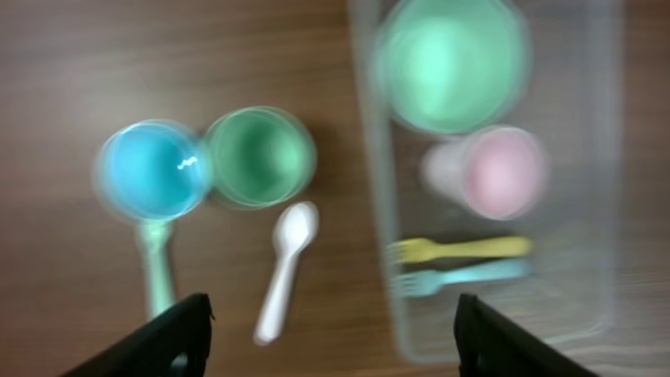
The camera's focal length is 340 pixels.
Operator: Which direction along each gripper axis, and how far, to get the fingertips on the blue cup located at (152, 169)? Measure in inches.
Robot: The hand-frame displacement from the fingertips to the blue cup located at (152, 169) is 6.0 in to the left, 1.4 in down and 7.4 in forward.
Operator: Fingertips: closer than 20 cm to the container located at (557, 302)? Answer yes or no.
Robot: no
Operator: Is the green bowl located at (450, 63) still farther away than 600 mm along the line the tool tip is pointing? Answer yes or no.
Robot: no
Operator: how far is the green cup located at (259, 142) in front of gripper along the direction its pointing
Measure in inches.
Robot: Something like 8.6 in.
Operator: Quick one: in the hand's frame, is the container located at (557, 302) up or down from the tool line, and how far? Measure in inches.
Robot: The up/down move of the end effector in its own frame that lines it up with the container located at (557, 302) is 8.5 in down.
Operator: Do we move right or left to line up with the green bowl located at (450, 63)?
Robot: I'd say right.
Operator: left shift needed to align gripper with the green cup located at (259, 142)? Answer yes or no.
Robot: yes
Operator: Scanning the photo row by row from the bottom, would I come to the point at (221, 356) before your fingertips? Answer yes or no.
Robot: Yes.
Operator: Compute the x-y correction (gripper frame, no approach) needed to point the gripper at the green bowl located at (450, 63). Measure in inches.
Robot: The gripper should go 4.3 in to the right and 1.5 in up.
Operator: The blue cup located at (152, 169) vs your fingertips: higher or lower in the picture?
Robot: In the picture, the blue cup located at (152, 169) appears higher than the fingertips.
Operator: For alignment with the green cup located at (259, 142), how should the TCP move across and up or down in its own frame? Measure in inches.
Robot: Aligning the claw with the green cup located at (259, 142) in the gripper's frame takes 2.7 in to the left and 0.9 in down.
